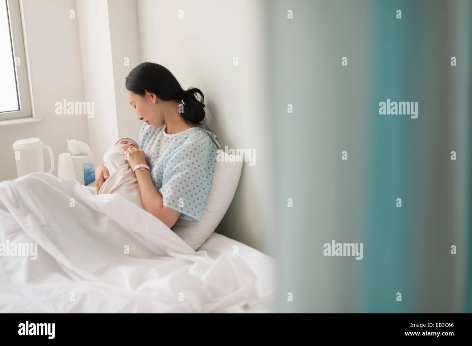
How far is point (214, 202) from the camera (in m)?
1.340
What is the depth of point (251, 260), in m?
1.202
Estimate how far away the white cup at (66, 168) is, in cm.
191.6
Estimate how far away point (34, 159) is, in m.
1.932
